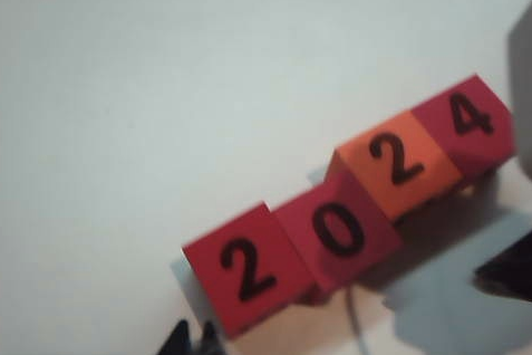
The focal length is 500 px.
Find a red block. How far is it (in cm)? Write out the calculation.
Location: (250, 270)
Edge pixels: (224, 225), (272, 312)
Span in the image = √((272 − 224)² + (312 − 225)²) = 99 px
Physical span ≈ 5.0 cm
Distance from the camera = focal length × physical span / span in the image = 500 × 5.0 / 99 = 25.3 cm
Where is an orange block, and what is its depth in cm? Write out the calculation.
Location: (396, 160)
Edge pixels: (369, 131), (412, 208)
Span in the image = √((412 − 369)² + (208 − 131)²) = 88 px
Physical span ≈ 4.9 cm
Distance from the camera = focal length × physical span / span in the image = 500 × 4.9 / 88 = 27.8 cm
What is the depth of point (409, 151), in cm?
28.4
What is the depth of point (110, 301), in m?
0.300
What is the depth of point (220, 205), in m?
0.324
